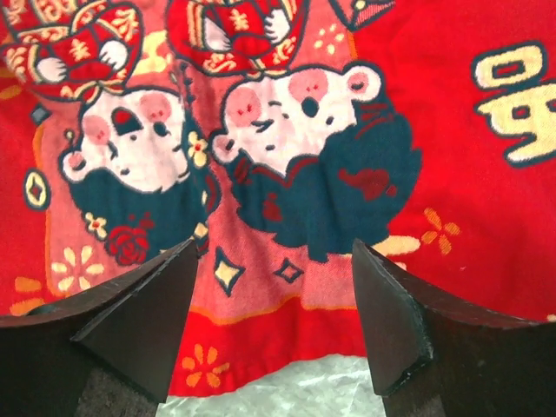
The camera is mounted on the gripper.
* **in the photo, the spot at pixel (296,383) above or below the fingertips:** below
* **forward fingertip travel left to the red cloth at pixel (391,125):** 11cm
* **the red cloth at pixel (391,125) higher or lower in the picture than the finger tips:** higher
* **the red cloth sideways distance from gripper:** right by 8cm
